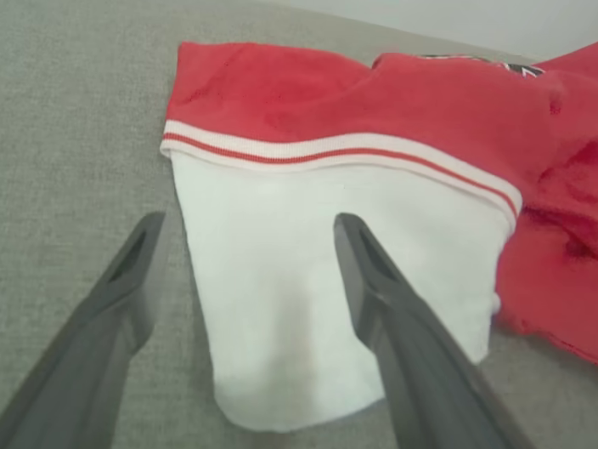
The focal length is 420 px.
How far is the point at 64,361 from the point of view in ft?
0.203

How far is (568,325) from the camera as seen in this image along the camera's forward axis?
0.579ft

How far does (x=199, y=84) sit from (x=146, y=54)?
0.061 metres

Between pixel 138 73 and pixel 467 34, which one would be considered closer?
pixel 138 73

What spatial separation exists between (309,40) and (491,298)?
228mm

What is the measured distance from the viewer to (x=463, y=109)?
0.634 feet

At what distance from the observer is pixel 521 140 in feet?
0.641

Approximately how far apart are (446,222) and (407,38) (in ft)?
0.904

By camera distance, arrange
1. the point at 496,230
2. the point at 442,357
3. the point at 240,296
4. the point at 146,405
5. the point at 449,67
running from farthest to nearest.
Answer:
1. the point at 449,67
2. the point at 496,230
3. the point at 240,296
4. the point at 146,405
5. the point at 442,357

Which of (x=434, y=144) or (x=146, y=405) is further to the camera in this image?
(x=434, y=144)

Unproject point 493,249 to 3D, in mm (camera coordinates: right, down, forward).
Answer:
(72, 9, 164)

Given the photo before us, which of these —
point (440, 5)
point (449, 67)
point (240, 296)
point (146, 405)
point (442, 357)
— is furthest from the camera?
point (440, 5)

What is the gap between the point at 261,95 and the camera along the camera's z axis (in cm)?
19.2

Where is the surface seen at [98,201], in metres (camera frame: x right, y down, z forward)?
(-0.076, -0.009, 0.147)

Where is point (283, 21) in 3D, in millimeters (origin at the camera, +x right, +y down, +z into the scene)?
(-12, -160, 319)

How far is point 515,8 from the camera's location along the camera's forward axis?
2.066ft

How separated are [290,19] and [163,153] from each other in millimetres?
211

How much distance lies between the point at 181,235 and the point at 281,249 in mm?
39

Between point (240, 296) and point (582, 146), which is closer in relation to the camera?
point (240, 296)

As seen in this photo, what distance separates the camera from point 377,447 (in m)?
0.132

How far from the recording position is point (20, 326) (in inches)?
4.45

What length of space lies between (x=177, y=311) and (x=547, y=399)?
0.142 m

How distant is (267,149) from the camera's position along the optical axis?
179mm
